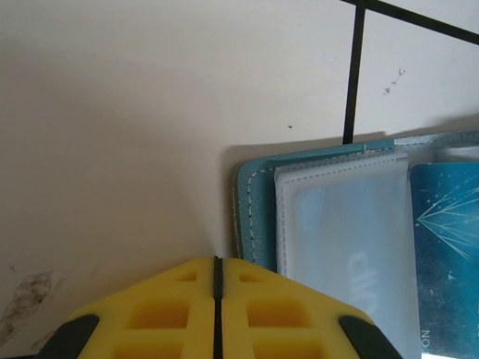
The along-axis distance from the fingertips to the blue credit card works out to 2.4 cm.
The up/down move of the end effector in its own frame that lines it up with the blue credit card is 0.6 cm up.
To line the gripper up with the blue credit card, it needs to move 7.5 cm right.
